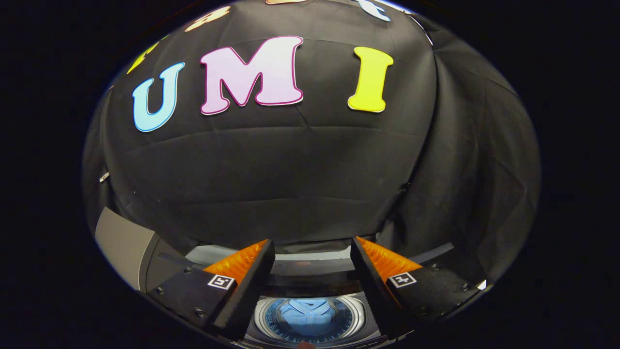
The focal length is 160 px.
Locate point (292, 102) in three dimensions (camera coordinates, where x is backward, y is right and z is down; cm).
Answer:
(-41.3, -6.6, -25.5)

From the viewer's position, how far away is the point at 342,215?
740 mm

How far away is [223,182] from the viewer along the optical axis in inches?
21.13

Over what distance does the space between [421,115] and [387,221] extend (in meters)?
0.678

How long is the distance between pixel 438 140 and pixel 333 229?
724mm

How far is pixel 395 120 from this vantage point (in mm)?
477

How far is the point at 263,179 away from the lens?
21.99 inches

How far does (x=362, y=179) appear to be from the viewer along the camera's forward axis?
0.618 m

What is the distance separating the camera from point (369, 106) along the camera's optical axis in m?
0.442

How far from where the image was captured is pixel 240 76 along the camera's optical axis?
0.326 meters

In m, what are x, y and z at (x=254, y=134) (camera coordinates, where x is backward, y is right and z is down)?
(-0.456, -0.193, -0.154)

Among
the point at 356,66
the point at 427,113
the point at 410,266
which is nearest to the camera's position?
the point at 410,266

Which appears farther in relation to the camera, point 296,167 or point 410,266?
point 296,167

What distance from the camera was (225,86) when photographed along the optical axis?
1.108 ft

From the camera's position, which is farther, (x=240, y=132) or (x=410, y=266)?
(x=240, y=132)

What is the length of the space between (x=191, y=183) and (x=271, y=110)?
478 millimetres

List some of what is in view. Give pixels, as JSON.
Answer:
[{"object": "folded light blue garment", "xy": [307, 310]}, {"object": "washing machine", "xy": [310, 283]}, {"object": "grey slab", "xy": [123, 245]}]

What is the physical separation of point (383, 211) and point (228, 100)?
0.894m
